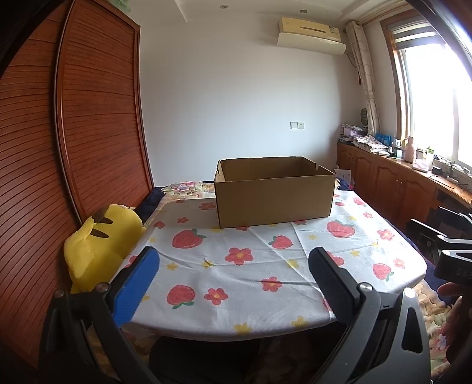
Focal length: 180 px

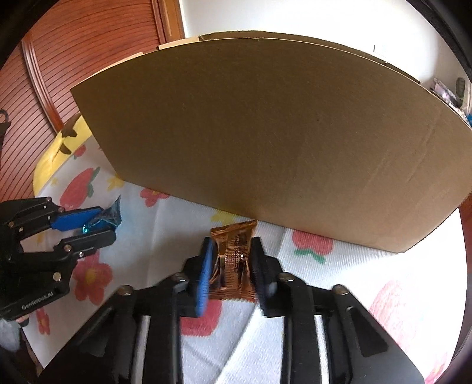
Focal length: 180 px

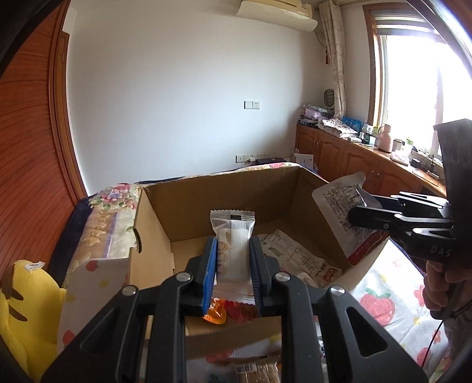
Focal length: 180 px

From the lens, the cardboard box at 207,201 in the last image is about 315 mm away.
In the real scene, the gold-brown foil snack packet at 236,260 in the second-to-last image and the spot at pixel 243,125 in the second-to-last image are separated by 76 mm, point to point.
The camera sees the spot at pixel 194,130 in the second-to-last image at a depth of 86 mm.
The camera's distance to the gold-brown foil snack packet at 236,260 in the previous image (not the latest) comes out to 106 mm.
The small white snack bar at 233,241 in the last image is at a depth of 118 mm.
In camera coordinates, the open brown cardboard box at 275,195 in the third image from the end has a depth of 419 mm.
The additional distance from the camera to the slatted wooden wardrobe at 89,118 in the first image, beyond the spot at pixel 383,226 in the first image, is 194 mm.
